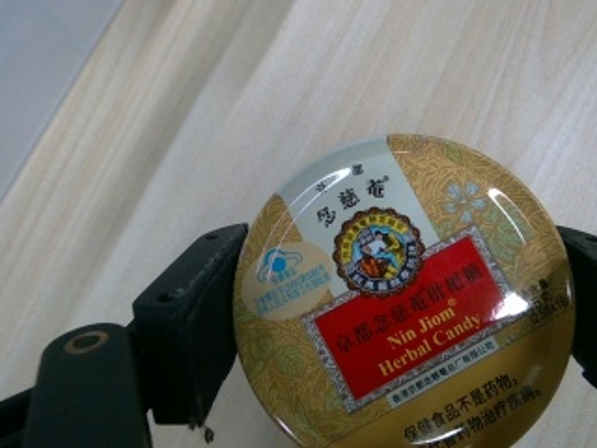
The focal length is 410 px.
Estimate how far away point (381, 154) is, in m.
0.08
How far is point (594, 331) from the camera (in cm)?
8.0
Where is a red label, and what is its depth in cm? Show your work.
Location: (388, 333)
Opposite edges: (335, 359), (491, 274)
Span in the image = sqrt((491 - 335)^2 + (359 - 274)^2) = 178 px
Real span: about 3.3 cm
Depth = focal length * real span / span in the image = 410 * 3.3 / 178 = 7.6 cm
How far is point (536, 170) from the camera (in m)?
0.15
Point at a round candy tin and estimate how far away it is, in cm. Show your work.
Location: (405, 301)
Opposite edges: (236, 290), (571, 290)
Span in the image = 571 - 236 = 335 px
Real span: about 6.5 cm
Depth = focal length * real span / span in the image = 410 * 6.5 / 335 = 8.0 cm
